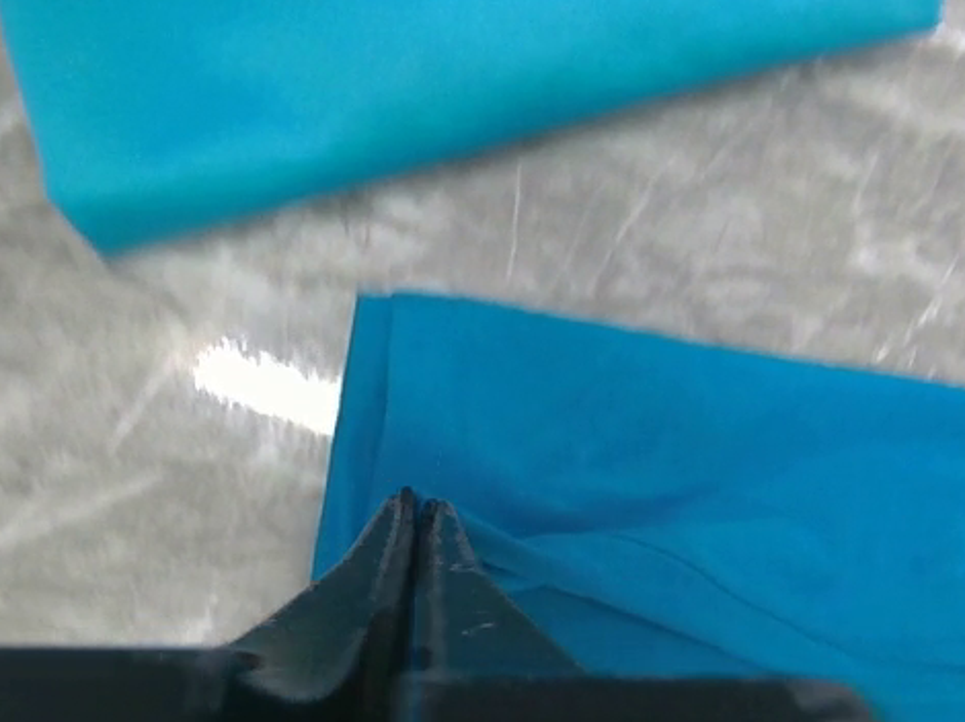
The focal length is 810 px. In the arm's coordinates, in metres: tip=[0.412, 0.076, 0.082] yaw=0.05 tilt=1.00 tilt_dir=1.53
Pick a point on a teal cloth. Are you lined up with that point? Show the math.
Teal cloth: at (218, 72)
Going straight down, the gripper lands at: (399, 515)
Error right in the picture ≈ -0.048 m
Error up in the picture ≈ 0.105 m
Picture right, in the arm's axes = (cos(yaw), sin(yaw)) = (cos(0.05), sin(0.05)) = (0.999, 0.050)
Picture up, in the arm's axes = (-sin(yaw), cos(yaw)) = (-0.050, 0.999)
Move = error right · picture right + error up · picture up = -0.048 · (0.999, 0.050) + 0.105 · (-0.050, 0.999) = (-0.053, 0.102) m
Goal = tip + move = (0.412, 0.076) + (-0.053, 0.102) = (0.359, 0.178) m
Length of the move = √((-0.053)² + 0.102²) = 0.115 m
Lined up (within 0.02 m)? 0.115 ≥ 0.02, so no
